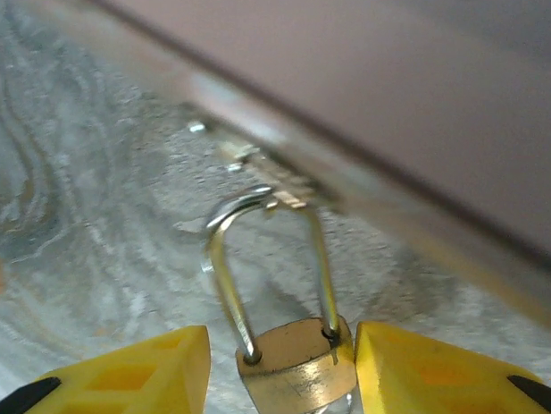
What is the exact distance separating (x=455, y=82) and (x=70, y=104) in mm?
142

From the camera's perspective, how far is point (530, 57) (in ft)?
0.34

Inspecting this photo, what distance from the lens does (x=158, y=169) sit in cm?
13.0

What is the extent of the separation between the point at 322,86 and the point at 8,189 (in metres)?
0.13

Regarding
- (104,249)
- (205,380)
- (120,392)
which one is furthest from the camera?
(104,249)

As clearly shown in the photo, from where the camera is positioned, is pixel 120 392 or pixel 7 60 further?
pixel 7 60

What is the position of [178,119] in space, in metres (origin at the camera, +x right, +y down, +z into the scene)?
(-0.036, -0.032, 0.129)

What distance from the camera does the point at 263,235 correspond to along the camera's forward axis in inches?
4.70

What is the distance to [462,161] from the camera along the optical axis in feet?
0.35

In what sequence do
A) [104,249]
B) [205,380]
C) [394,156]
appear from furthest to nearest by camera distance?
[104,249] → [394,156] → [205,380]

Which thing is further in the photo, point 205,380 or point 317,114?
point 317,114

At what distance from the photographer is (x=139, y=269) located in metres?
0.13

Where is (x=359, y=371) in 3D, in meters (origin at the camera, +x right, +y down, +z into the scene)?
(0.022, 0.043, 0.090)

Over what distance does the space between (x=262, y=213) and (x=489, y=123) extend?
0.08 m

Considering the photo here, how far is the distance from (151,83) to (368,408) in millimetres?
127

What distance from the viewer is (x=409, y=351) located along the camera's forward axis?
0.237ft

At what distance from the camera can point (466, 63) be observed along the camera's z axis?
0.11m

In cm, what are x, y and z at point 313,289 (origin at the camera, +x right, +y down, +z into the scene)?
(1.3, 2.7, 11.5)

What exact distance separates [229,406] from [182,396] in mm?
57

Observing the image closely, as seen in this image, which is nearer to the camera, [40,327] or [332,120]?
[332,120]

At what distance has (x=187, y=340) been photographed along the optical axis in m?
0.08

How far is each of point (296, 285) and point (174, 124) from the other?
7.3 cm

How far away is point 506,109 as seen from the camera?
104 mm
